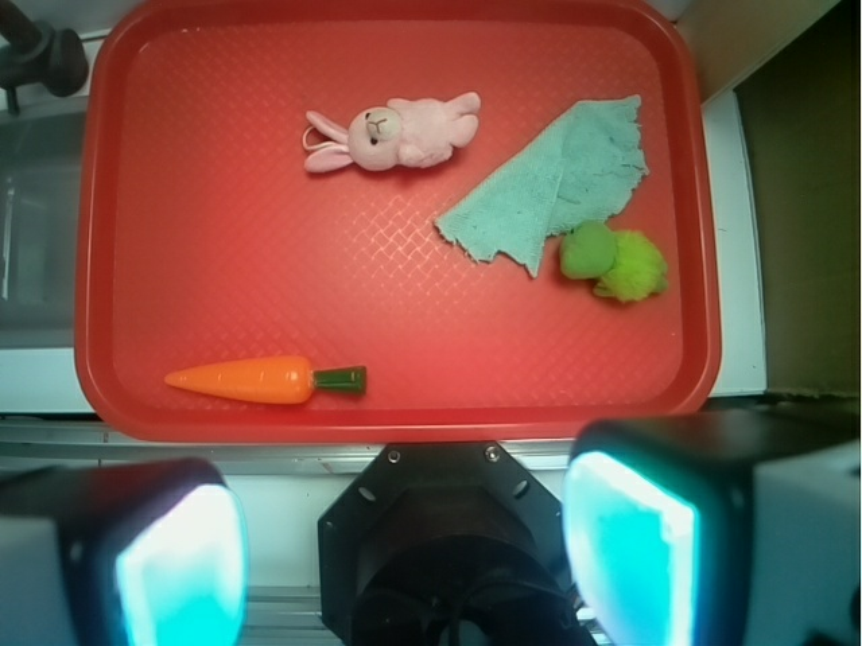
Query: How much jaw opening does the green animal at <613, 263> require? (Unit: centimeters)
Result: 4.2 centimeters
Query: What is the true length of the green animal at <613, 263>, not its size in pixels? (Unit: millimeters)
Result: My estimate is 68 millimeters.
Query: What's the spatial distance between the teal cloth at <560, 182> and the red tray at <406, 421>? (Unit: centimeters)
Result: 18.6 centimeters or so.
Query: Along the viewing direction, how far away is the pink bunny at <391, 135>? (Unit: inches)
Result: About 10.3 inches.
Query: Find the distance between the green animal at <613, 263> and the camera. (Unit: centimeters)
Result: Roughly 26.1 centimeters from the viewpoint.
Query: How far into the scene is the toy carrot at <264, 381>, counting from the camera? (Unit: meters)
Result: Around 0.263 meters.
